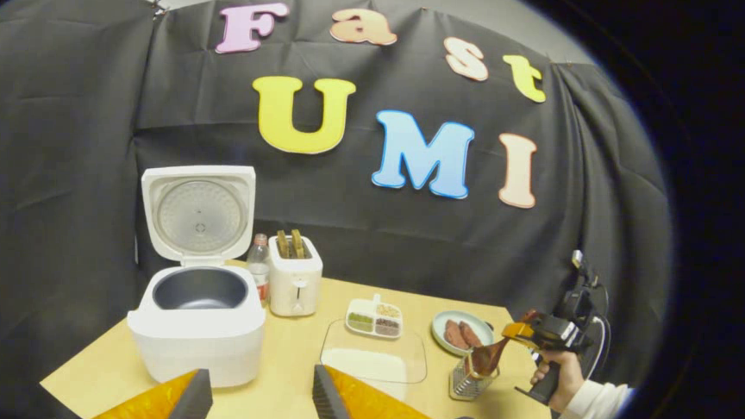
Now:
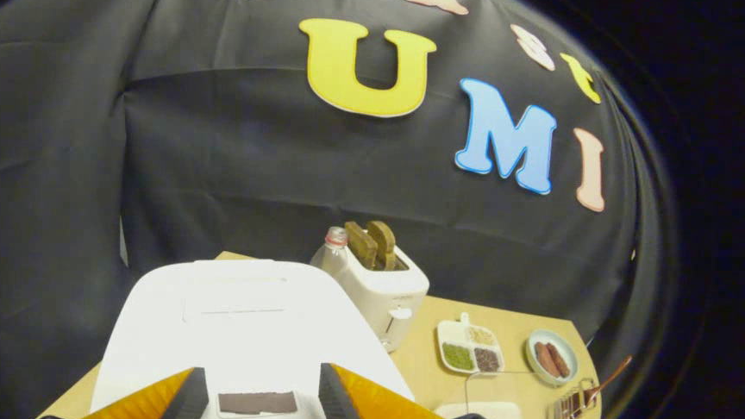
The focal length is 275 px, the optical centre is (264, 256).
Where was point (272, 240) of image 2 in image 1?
hidden
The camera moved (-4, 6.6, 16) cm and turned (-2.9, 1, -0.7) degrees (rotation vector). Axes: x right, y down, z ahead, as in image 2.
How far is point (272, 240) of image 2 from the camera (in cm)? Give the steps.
In image 1: hidden, so can't triangulate
Estimated depth ≈ 65.3 cm
